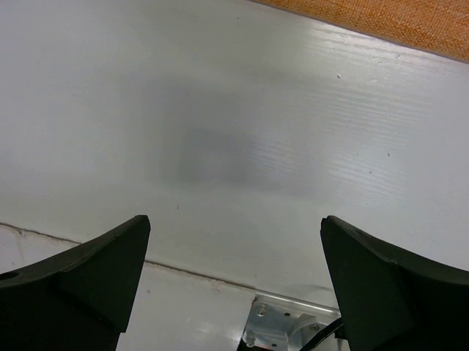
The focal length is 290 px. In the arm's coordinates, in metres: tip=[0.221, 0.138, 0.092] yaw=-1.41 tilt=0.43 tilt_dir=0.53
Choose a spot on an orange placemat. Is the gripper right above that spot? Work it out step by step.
Orange placemat: pixel (434, 25)
Where the gripper would land: (256, 146)
Offset right in the image ≈ 0.113 m
Offset up in the image ≈ 0.091 m
Image right, in the arm's axes = (cos(yaw), sin(yaw)) = (cos(-1.41), sin(-1.41)) = (0.160, -0.987)
Image up, in the arm's axes = (-sin(yaw), cos(yaw)) = (0.987, 0.160)
Move = offset right × image right + offset up × image up = 0.113 × (0.160, -0.987) + 0.091 × (0.987, 0.160) = (0.108, -0.097) m
Goal = tip + move = (0.221, 0.138) + (0.108, -0.097) = (0.329, 0.041) m
Length of the move = √(0.108² + (-0.097)²) = 0.145 m
Lined up (within 0.02 m)? 0.145 ≥ 0.02, so no
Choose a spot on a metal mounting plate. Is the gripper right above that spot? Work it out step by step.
Metal mounting plate: pixel (282, 323)
Where the gripper would land: (256, 146)
Offset right in the image ≈ 0.035 m
Offset up in the image ≈ -0.193 m
Image right, in the arm's axes = (cos(yaw), sin(yaw)) = (cos(-1.41), sin(-1.41)) = (0.160, -0.987)
Image up, in the arm's axes = (-sin(yaw), cos(yaw)) = (0.987, 0.160)
Move = offset right × image right + offset up × image up = 0.035 × (0.160, -0.987) + (-0.193) × (0.987, 0.160) = (-0.185, -0.065) m
Goal = tip + move = (0.221, 0.138) + (-0.185, -0.065) = (0.036, 0.073) m
Length of the move = √((-0.185)² + (-0.065)²) = 0.196 m
Lined up (within 0.02 m)? 0.196 ≥ 0.02, so no
